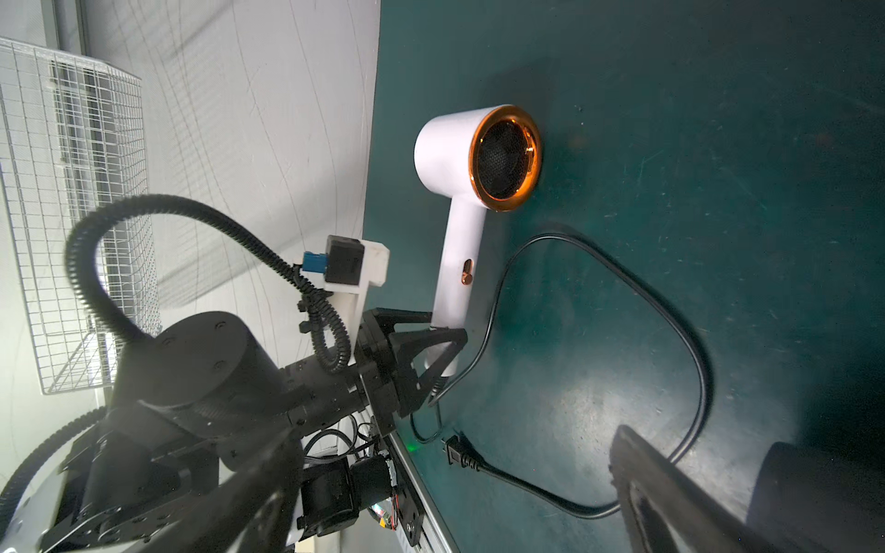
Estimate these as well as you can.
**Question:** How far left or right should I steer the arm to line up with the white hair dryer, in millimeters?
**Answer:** 16 right

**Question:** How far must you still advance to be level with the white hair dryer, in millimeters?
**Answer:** 180

